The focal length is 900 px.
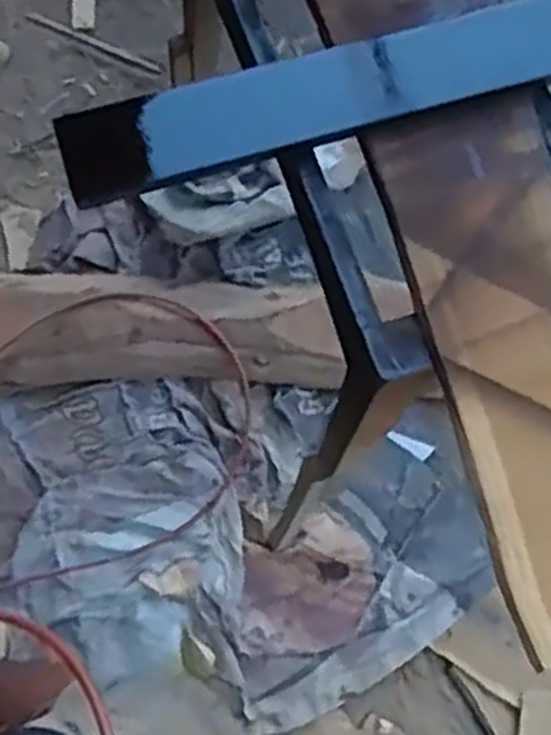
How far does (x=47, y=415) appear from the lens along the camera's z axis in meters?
1.420

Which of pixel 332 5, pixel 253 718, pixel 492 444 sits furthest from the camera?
pixel 253 718

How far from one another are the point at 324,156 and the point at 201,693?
873 millimetres

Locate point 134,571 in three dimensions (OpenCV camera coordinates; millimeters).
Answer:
(-210, 303, 1370)

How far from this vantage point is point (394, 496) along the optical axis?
139.9cm

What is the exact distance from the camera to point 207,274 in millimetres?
1476

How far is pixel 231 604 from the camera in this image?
1370mm

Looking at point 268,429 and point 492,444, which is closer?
point 492,444

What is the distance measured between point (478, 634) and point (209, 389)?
1.798 feet

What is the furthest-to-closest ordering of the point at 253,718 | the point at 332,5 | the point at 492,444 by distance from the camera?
1. the point at 253,718
2. the point at 332,5
3. the point at 492,444

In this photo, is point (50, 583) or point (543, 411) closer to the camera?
point (543, 411)

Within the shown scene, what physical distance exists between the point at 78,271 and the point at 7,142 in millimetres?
273

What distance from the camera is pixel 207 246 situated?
146.7cm

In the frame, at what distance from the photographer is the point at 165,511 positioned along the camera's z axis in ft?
4.583

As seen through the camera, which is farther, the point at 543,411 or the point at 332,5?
the point at 332,5

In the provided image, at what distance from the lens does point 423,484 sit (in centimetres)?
140.1

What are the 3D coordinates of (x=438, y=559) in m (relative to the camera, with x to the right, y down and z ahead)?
(0.246, 0.288, 1.368)

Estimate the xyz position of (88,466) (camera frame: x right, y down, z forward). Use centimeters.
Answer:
(-28.9, 15.2, 141.1)

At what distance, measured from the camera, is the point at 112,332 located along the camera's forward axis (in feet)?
4.640

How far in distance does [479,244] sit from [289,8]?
1079mm

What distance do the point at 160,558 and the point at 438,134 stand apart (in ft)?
2.795

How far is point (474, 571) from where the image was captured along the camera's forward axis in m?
1.367

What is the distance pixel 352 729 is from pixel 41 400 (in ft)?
2.215
